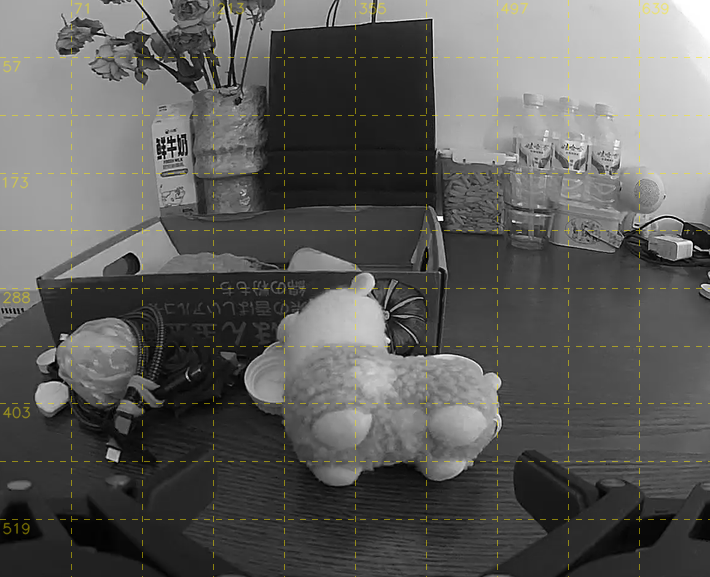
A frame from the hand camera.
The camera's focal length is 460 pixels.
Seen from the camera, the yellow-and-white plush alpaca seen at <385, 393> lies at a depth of 19.5 cm.
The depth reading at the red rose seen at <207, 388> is 27.0 cm.
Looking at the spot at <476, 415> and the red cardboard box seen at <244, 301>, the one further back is the red cardboard box seen at <244, 301>.
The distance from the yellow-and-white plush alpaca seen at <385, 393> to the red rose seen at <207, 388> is 13.1 cm.
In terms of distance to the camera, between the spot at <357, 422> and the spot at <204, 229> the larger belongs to the spot at <204, 229>.
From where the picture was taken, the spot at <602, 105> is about 63.0 cm away.
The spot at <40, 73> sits 80.4 cm from the camera.
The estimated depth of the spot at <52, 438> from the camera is 23.8 cm.
